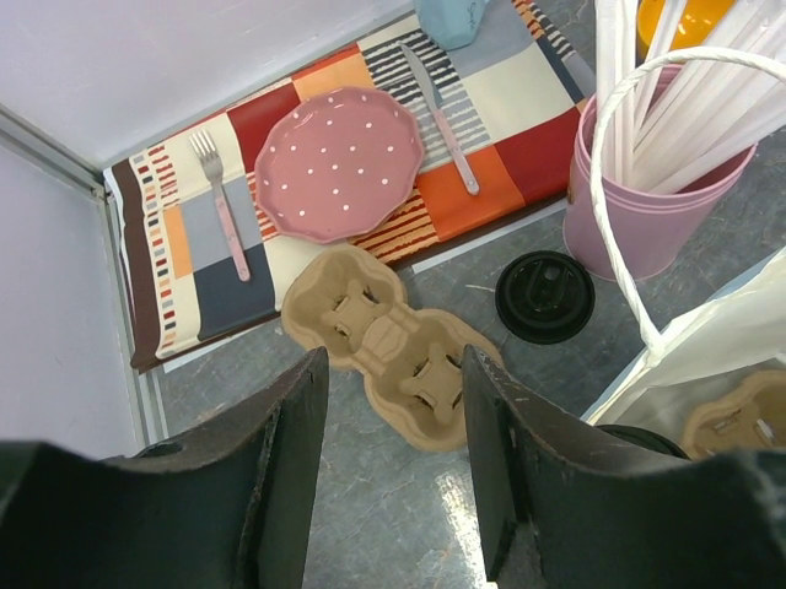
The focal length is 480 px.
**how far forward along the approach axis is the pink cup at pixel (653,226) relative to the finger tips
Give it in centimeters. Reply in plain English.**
The approach-axis offset between the TCP and the pink cup at pixel (653,226) is 16.9 centimeters.

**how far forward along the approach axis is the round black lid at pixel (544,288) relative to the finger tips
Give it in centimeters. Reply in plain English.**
The approach-axis offset between the TCP and the round black lid at pixel (544,288) is 20.4 centimeters.

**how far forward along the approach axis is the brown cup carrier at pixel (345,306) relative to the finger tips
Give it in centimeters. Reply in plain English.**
The approach-axis offset between the TCP and the brown cup carrier at pixel (345,306) is 21.9 centimeters.

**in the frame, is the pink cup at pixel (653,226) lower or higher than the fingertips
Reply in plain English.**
The pink cup at pixel (653,226) is higher in the frame.

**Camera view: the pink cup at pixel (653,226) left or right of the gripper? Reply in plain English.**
In the photo, the pink cup at pixel (653,226) is found to the right of the gripper.

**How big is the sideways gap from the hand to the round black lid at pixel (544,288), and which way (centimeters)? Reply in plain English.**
Compared with the fingertips, the round black lid at pixel (544,288) sits off to the side by 13.4 centimeters right.

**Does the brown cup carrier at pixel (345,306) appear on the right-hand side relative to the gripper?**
no

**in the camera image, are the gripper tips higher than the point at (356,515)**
Yes.

